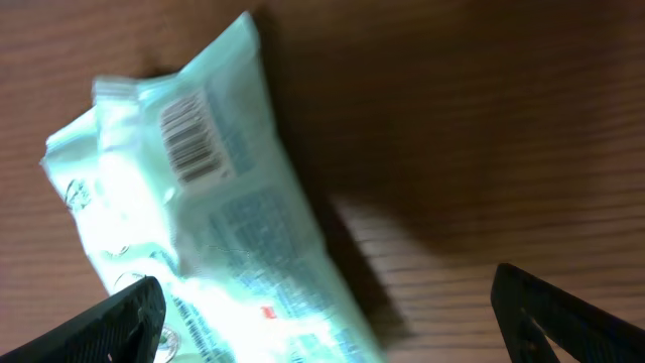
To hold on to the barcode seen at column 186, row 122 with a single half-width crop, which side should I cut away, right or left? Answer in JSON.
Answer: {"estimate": "right"}
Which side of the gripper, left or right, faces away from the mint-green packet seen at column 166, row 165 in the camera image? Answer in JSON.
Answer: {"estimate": "right"}
